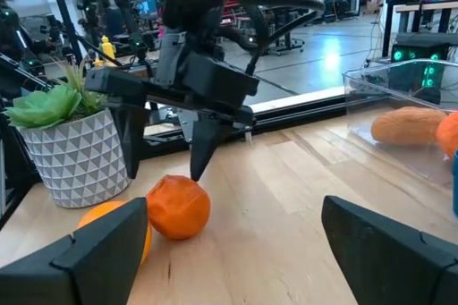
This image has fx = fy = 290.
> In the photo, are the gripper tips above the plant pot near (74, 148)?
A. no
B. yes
A
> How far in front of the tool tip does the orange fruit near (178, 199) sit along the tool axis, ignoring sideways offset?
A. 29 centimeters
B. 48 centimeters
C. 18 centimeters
C
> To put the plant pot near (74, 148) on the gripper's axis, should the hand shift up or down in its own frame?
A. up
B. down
B
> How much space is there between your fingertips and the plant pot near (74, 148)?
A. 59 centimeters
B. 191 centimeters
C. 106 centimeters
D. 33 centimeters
D
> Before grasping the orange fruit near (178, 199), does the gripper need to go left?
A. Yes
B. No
A
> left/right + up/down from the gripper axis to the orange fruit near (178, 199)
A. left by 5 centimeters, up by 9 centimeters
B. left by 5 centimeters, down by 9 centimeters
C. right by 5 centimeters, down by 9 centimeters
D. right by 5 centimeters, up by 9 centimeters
B
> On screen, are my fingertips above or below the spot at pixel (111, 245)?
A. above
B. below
A
